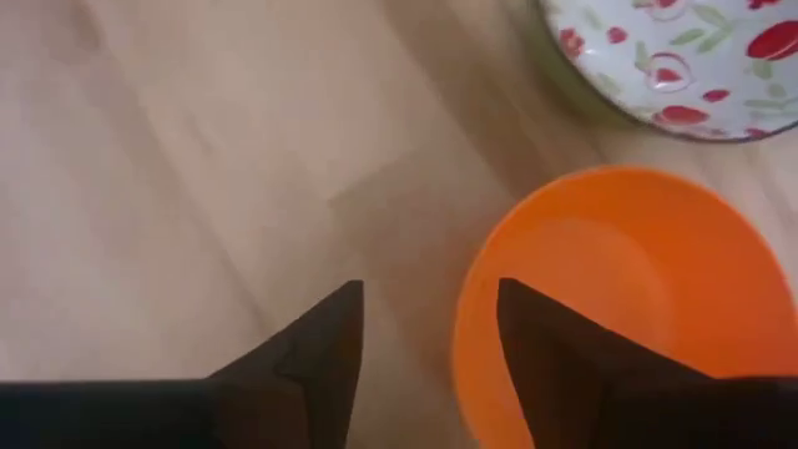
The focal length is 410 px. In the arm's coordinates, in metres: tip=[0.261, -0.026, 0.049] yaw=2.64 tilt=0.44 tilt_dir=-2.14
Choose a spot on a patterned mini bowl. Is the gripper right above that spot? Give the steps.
Patterned mini bowl: pixel (688, 61)
Where the gripper would land: (414, 283)
Offset right in the picture ≈ 0.120 m
Offset up in the picture ≈ 0.098 m
Picture right, in the arm's axes = (cos(yaw), sin(yaw)) = (cos(2.64), sin(2.64)) = (-0.877, 0.481)
Picture up, in the arm's axes = (-sin(yaw), cos(yaw)) = (-0.481, -0.877)
Move = offset right × picture right + offset up × picture up = 0.120 × (-0.877, 0.481) + 0.098 × (-0.481, -0.877) = (-0.152, -0.028) m
New position = tip + move = (0.261, -0.026) + (-0.152, -0.028) = (0.109, -0.054) m
Distance to move = √((-0.152)² + (-0.028)²) = 0.155 m
Lined up (within 0.02 m)? 0.155 ≥ 0.02, so no
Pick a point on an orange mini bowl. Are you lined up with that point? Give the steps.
Orange mini bowl: pixel (625, 241)
Where the gripper would land: (414, 283)
Offset right in the picture ≈ 0.092 m
Offset up in the picture ≈ 0.019 m
Picture right, in the arm's axes = (cos(yaw), sin(yaw)) = (cos(2.64), sin(2.64)) = (-0.877, 0.481)
Picture up, in the arm's axes = (-sin(yaw), cos(yaw)) = (-0.481, -0.877)
Move = offset right × picture right + offset up × picture up = 0.092 × (-0.877, 0.481) + 0.019 × (-0.481, -0.877) = (-0.090, 0.028) m
New position = tip + move = (0.261, -0.026) + (-0.090, 0.028) = (0.171, 0.002) m
Distance to move = √((-0.090)² + 0.028²) = 0.094 m
Lined up (within 0.02 m)? 0.094 ≥ 0.02, so no
